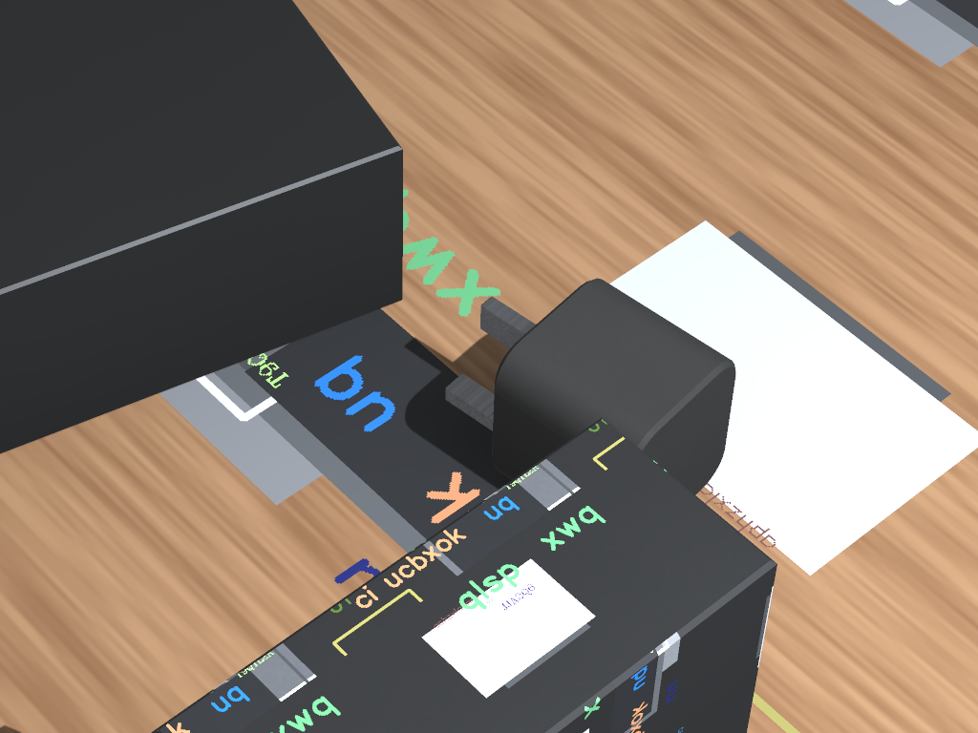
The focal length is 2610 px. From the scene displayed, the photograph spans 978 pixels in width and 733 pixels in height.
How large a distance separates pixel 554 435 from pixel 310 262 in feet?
0.264

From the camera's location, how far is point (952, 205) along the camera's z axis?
678 mm

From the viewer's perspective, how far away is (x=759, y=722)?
1.879ft

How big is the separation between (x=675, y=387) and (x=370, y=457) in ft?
0.270

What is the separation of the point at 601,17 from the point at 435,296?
11.5 centimetres

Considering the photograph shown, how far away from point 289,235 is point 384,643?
0.254m

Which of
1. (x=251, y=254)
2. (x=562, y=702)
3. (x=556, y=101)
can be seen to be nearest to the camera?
(x=562, y=702)

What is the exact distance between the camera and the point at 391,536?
1.979 feet

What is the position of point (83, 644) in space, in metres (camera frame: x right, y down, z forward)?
(-0.090, 0.062, 0.581)

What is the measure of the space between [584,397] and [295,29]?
0.127m

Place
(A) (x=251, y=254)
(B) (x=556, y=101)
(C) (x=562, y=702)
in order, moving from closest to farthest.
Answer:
(C) (x=562, y=702)
(A) (x=251, y=254)
(B) (x=556, y=101)

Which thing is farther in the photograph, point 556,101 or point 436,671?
point 556,101

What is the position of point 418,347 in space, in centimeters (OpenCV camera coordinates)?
(-1.7, -0.5, 64.1)

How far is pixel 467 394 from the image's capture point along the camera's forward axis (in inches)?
24.15

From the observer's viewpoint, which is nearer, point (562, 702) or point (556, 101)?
point (562, 702)

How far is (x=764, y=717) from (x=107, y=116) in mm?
207

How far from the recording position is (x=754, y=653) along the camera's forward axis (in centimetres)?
39.8

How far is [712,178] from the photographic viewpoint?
68.3cm

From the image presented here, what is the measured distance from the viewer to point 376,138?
24.10 inches

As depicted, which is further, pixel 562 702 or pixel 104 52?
pixel 104 52

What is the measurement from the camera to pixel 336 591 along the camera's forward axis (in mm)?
593

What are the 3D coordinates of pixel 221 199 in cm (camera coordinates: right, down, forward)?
(-6.1, -3.8, 59.8)

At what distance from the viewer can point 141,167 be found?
0.604 metres
